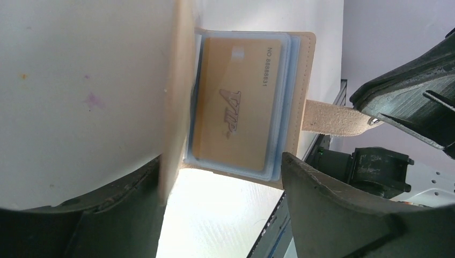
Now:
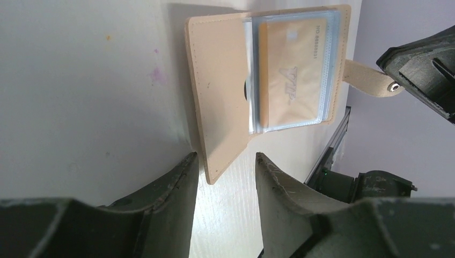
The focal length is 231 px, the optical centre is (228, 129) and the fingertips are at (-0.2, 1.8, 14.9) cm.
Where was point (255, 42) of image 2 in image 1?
[200, 55]
